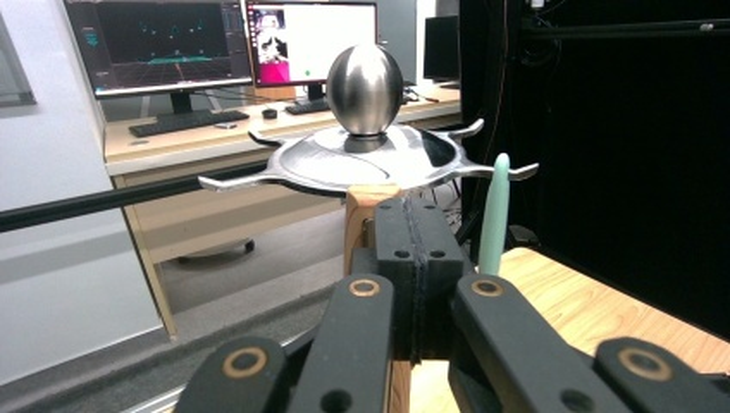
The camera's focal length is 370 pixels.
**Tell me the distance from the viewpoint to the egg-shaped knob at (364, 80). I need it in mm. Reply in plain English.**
From the lens, the egg-shaped knob at (364, 80) is about 148 millimetres away.

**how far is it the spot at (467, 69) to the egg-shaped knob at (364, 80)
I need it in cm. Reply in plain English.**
The spot at (467, 69) and the egg-shaped knob at (364, 80) are 144 centimetres apart.

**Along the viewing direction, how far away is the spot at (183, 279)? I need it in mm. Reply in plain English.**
Measured from the camera, the spot at (183, 279) is 1762 millimetres away.

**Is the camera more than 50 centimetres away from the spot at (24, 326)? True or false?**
true

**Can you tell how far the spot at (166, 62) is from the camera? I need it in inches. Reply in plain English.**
The range from the camera to the spot at (166, 62) is 57 inches.

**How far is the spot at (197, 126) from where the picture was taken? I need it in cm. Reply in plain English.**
Relative to the camera, the spot at (197, 126) sits at a depth of 144 centimetres.

